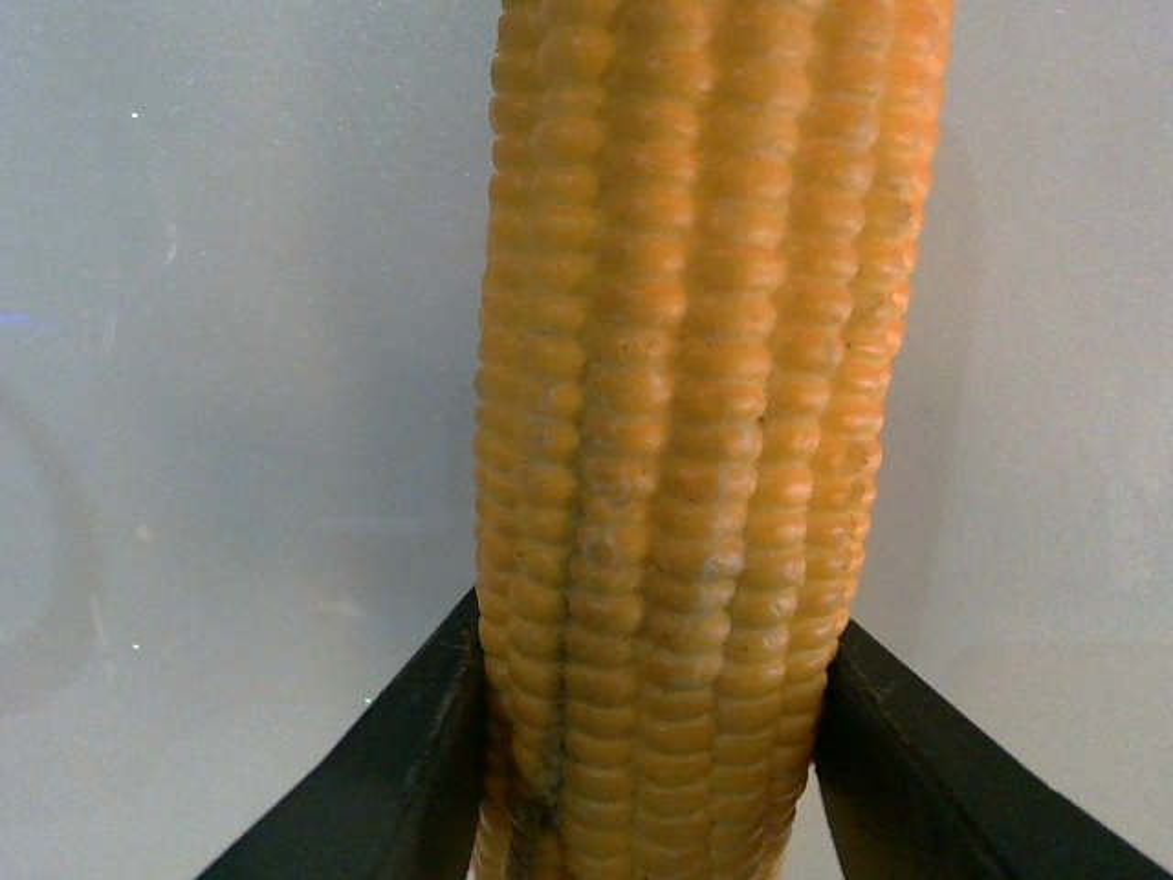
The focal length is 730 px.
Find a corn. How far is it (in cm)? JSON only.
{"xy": [710, 184], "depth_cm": 6.3}
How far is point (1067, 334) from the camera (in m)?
0.112
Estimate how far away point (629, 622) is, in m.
0.071
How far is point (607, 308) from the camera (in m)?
0.066
